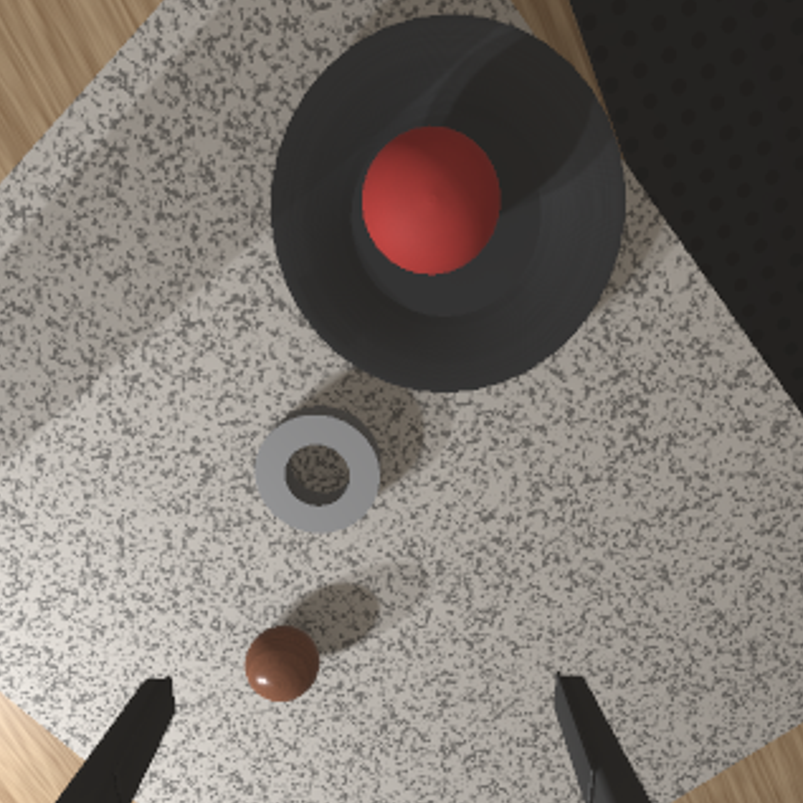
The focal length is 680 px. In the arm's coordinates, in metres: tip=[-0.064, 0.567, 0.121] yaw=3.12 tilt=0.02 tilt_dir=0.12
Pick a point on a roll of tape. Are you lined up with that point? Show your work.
Roll of tape: at (317, 502)
Spot straight below the gripper: (392, 444)
Gap right in the image ≈ -0.036 m
Gap up in the image ≈ -0.026 m
Image right, in the arm's axes = (cos(yaw), sin(yaw)) = (cos(3.12), sin(3.12)) = (-1.000, 0.022)
Image up, in the arm's axes = (-sin(yaw), cos(yaw)) = (-0.022, -1.000)
Move = gap right * image right + gap up * image up = -0.036 * (-1.000, 0.022) + (-0.026) * (-0.022, -1.000) = (0.037, 0.025) m
Goal = tip + move = (-0.064, 0.567) + (0.037, 0.025) = (-0.027, 0.592) m
Length of the move = sqrt(0.037^2 + 0.025^2) = 0.045 m
Lined up (within 0.02 m)? 0.045 >= 0.02, so no
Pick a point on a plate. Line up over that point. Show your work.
Plate: at (533, 236)
Spot straight below the gripper: (392, 444)
Gap right in the image ≈ 0.067 m
Gap up in the image ≈ 0.099 m
Image right, in the arm's axes = (cos(yaw), sin(yaw)) = (cos(3.12), sin(3.12)) = (-1.000, 0.022)
Image up, in the arm's axes = (-sin(yaw), cos(yaw)) = (-0.022, -1.000)
Move = gap right * image right + gap up * image up = 0.067 * (-1.000, 0.022) + 0.099 * (-0.022, -1.000) = (-0.069, -0.098) m
Goal = tip + move = (-0.064, 0.567) + (-0.069, -0.098) = (-0.133, 0.469) m
Length of the move = sqrt((-0.069)^2 + (-0.098)^2) = 0.120 m
Lined up to begin with (within 0.02 m)? 0.120 >= 0.02, so no
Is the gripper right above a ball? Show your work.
Ball: at (431, 201)
Spot straight below the gripper: (392, 444)
Gap right in the image ≈ 0.019 m
Gap up in the image ≈ 0.112 m
Image right, in the arm's axes = (cos(yaw), sin(yaw)) = (cos(3.12), sin(3.12)) = (-1.000, 0.022)
Image up, in the arm's axes = (-sin(yaw), cos(yaw)) = (-0.022, -1.000)
Move = gap right * image right + gap up * image up = 0.019 * (-1.000, 0.022) + 0.112 * (-0.022, -1.000) = (-0.021, -0.112) m
Goal = tip + move = (-0.064, 0.567) + (-0.021, -0.112) = (-0.085, 0.455) m
Length of the move = sqrt((-0.021)^2 + (-0.112)^2) = 0.114 m
Lined up (within 0.02 m)? 0.114 >= 0.02, so no
